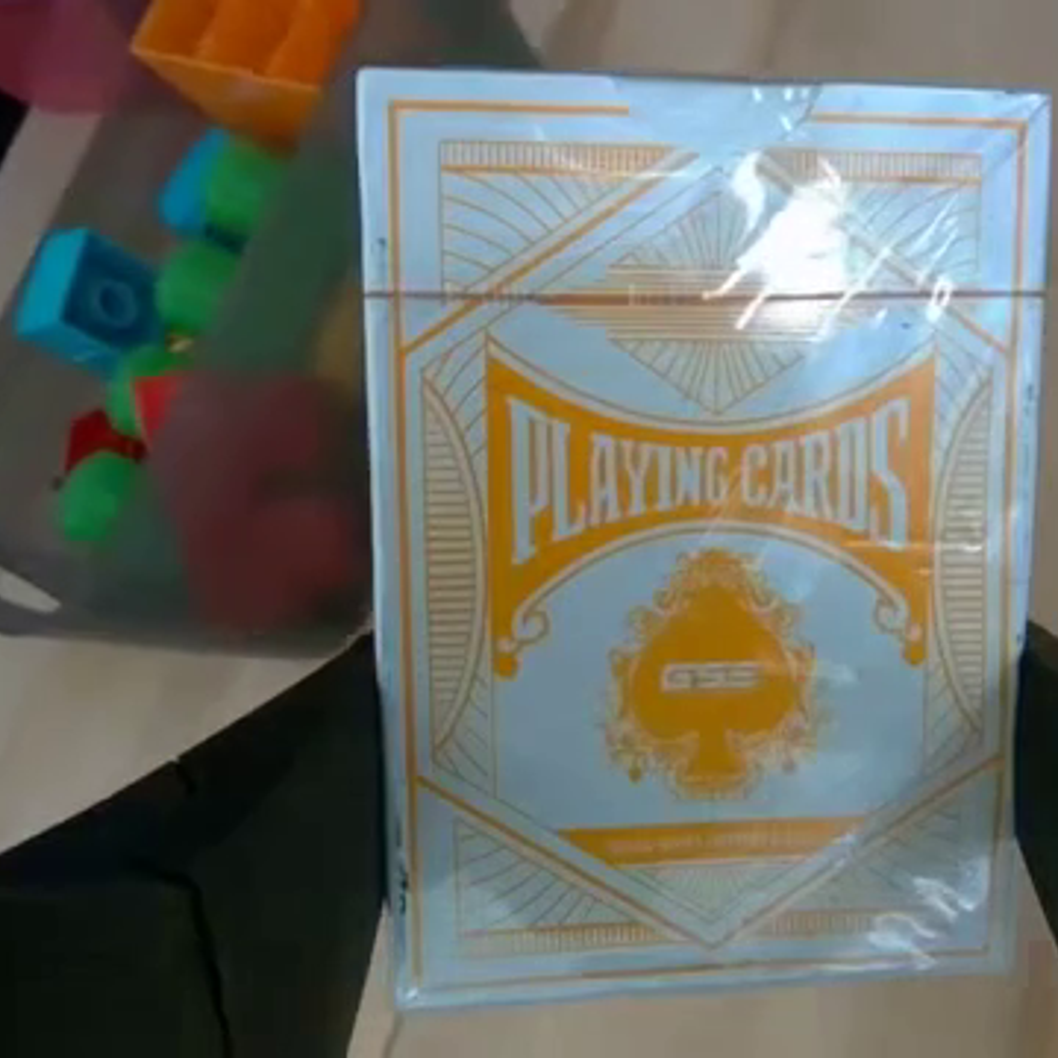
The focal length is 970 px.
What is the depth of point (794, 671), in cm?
9.4
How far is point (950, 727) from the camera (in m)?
0.097
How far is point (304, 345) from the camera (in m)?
0.209
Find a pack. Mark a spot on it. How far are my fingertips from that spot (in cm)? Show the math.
Where the fingertips would meet: at (716, 688), depth ≈ 10.9 cm
Pack: at (703, 880), depth ≈ 9.6 cm
Forward = object depth - fingertip depth = 9.6 - 10.9 = -1.3 cm
Right of the fingertips ≈ -0.2 cm
Down from the fingertips ≈ 1.7 cm
Distance = √(forward² + right² + down²) = √((-1.3)² + (-0.2)² + 1.7²) = 2.1 cm
